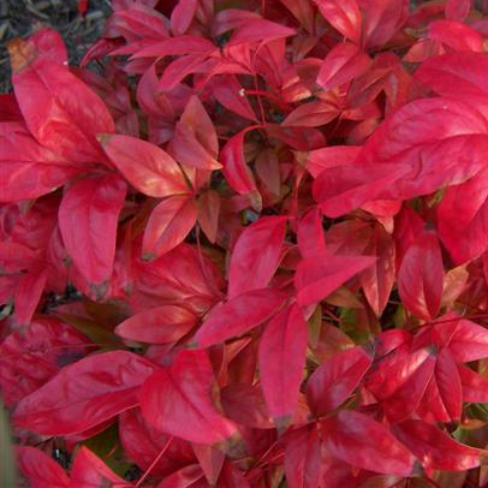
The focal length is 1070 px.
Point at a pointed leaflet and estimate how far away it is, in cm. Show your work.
Pixel: (84, 394)
Endpoints: (16, 424), (152, 363)
Size in the image = √((152 − 16)² + (424 − 363)²) = 149 px
Physical size ≈ 6.0 cm
Depth = focal length × physical size ÷ size in the image = 1070 × 6.0 ÷ 149 = 43.1 cm
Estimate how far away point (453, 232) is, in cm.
42.5
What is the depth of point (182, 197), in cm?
45.4
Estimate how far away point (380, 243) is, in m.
0.47
